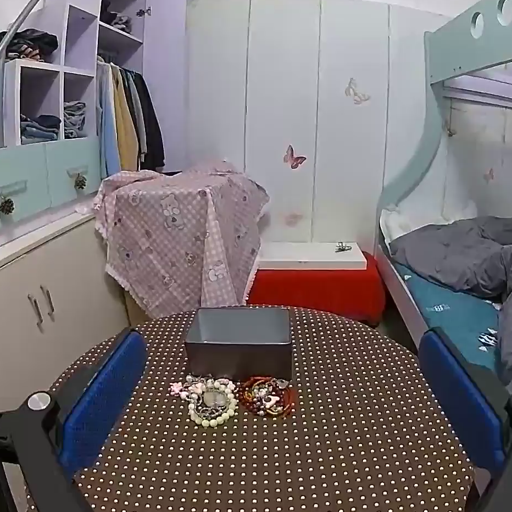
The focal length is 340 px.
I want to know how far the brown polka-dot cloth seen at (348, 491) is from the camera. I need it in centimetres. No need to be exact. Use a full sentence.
From the viewpoint of this photo, the brown polka-dot cloth seen at (348, 491) is 27cm away.

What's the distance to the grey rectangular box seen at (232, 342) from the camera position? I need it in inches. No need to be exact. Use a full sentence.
The grey rectangular box seen at (232, 342) is at a depth of 17in.

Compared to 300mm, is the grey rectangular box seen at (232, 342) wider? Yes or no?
no

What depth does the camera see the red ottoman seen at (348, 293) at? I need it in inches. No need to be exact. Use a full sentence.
The range from the camera to the red ottoman seen at (348, 293) is 67in.

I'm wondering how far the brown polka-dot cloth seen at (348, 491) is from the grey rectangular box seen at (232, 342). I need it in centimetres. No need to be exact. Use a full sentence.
In the real scene, the grey rectangular box seen at (232, 342) and the brown polka-dot cloth seen at (348, 491) are separated by 24cm, point to point.

